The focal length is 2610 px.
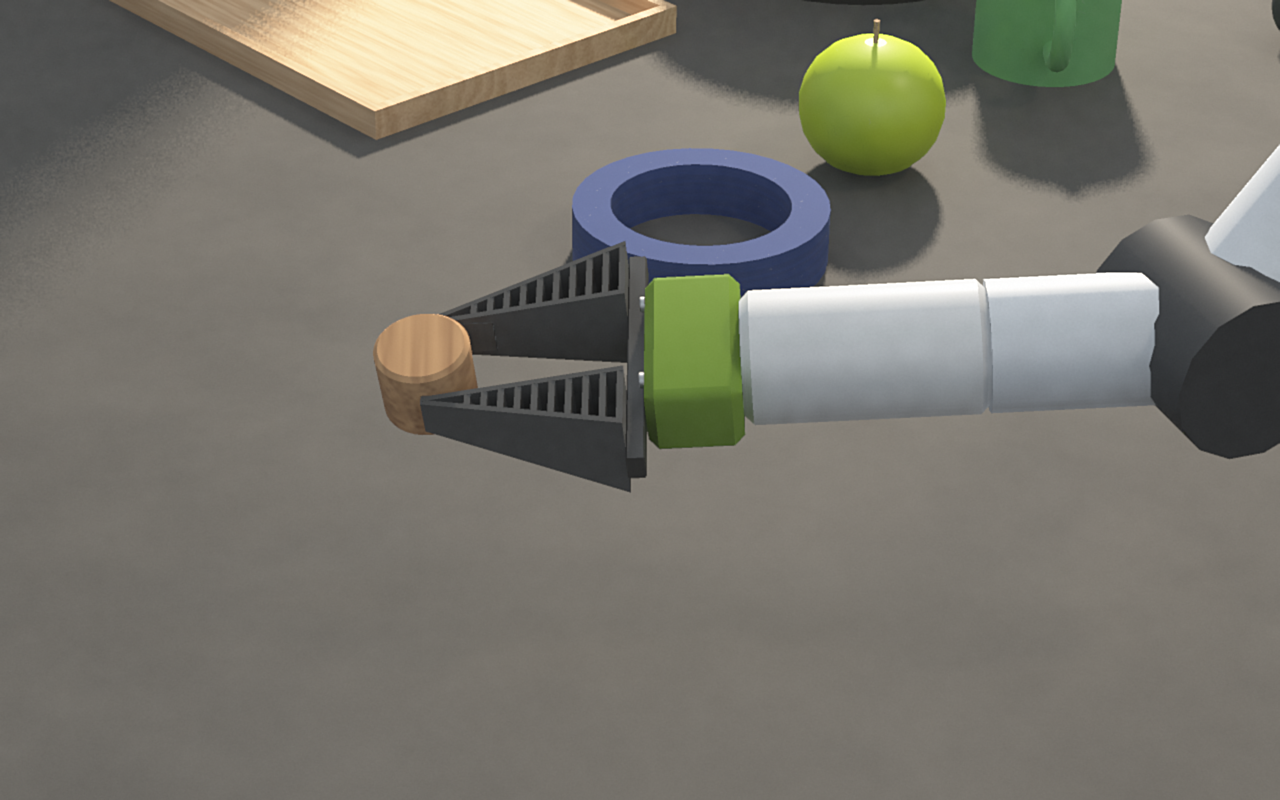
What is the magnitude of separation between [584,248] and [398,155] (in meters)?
0.147

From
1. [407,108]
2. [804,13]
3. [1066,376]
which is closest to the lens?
[1066,376]

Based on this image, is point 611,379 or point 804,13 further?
point 804,13

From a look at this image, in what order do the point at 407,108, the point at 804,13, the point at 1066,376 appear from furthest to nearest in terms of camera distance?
the point at 804,13 → the point at 407,108 → the point at 1066,376

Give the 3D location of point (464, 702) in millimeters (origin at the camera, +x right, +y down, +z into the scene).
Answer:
(-56, 97, 836)

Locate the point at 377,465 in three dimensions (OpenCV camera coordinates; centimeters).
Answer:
(-9.6, 2.4, 95.7)

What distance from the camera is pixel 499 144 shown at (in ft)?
3.914

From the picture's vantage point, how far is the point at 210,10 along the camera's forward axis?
4.322 feet

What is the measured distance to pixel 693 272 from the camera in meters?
1.045

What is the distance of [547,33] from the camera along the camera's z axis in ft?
4.253

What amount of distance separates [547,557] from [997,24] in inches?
18.25

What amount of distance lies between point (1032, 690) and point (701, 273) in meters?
0.268

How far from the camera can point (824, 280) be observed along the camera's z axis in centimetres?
108.3

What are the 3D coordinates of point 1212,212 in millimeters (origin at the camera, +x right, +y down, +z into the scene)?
(250, -82, 1141)

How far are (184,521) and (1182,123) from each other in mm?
537

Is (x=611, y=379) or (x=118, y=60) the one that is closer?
(x=611, y=379)

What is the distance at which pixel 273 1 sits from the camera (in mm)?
1328

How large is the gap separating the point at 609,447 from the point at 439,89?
1.432 ft

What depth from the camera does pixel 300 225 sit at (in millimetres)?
1122

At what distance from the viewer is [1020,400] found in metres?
0.822

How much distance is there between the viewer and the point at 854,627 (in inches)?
34.39

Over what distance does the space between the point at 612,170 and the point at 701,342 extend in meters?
0.301
